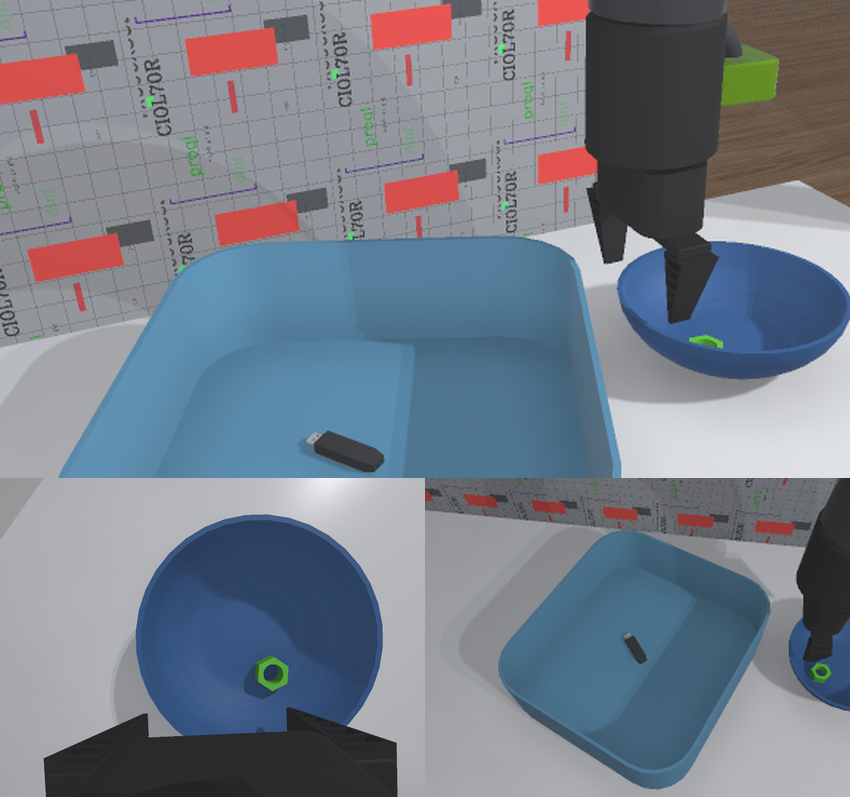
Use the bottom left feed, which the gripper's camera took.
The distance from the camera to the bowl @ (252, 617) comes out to 14.5 centimeters.
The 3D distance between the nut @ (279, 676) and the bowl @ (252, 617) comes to 4.4 centimeters.
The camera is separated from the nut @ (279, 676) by 13.9 centimeters.
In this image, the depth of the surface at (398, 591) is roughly 15.0 centimeters.
